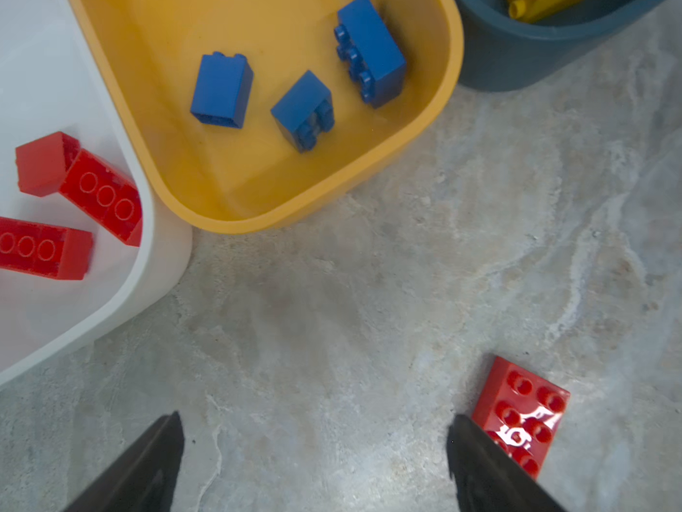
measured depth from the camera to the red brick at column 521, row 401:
170 millimetres.
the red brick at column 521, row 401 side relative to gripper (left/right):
Right.
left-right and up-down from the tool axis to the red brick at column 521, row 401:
Right 110 millimetres, down 56 millimetres.
